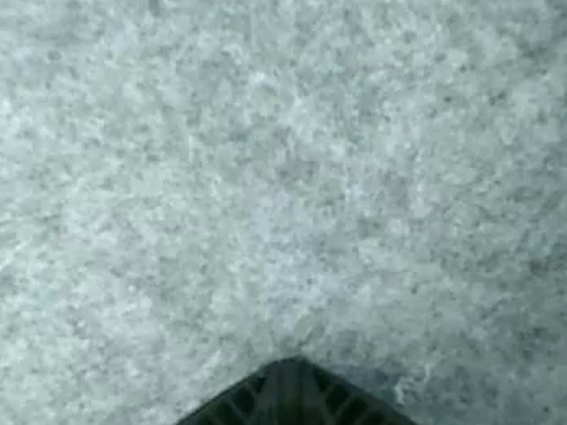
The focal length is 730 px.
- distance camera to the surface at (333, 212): 13.5 centimetres
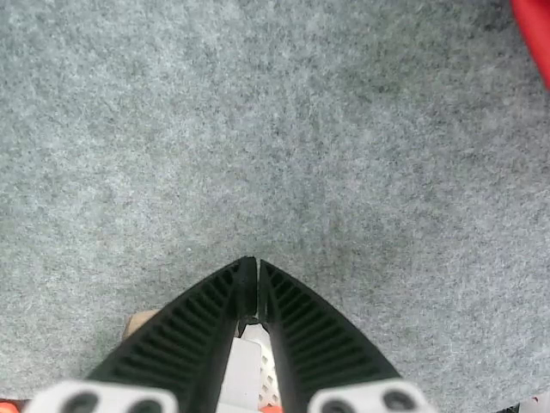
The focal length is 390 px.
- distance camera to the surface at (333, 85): 19.2 centimetres
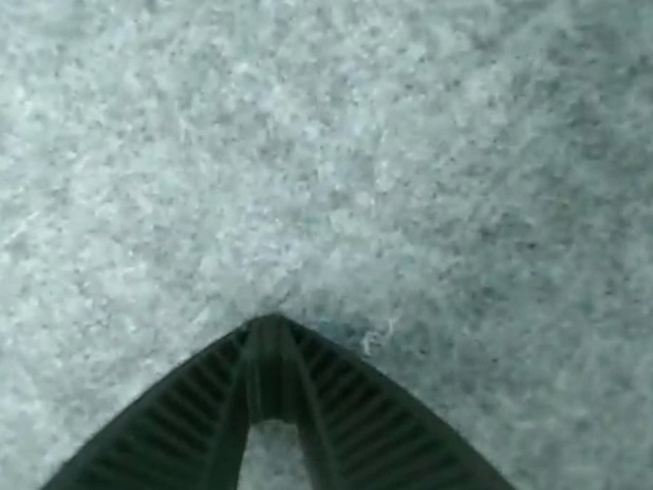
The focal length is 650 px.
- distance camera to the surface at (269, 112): 13.2 centimetres
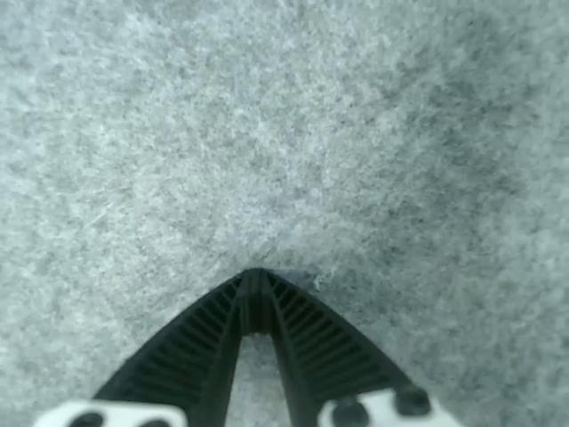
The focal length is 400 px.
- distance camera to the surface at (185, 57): 12.4 centimetres
